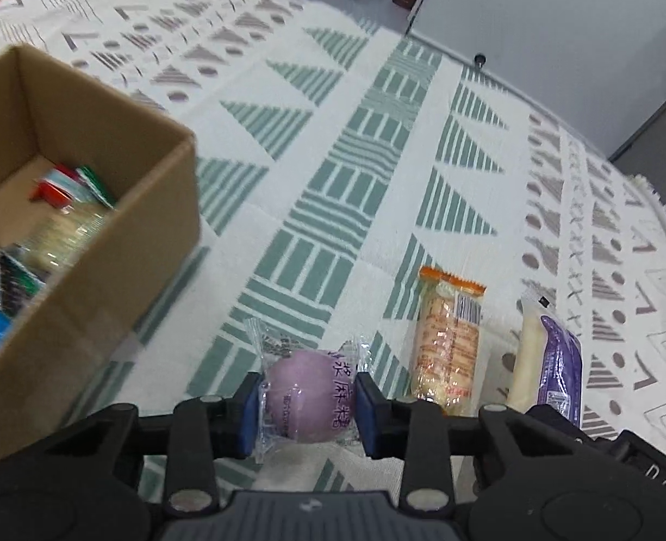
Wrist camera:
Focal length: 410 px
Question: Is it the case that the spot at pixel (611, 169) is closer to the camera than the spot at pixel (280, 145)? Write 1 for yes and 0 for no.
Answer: 0

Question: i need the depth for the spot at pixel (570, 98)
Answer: 121.3 centimeters or so.

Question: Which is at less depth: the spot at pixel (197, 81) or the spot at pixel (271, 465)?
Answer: The spot at pixel (271, 465).

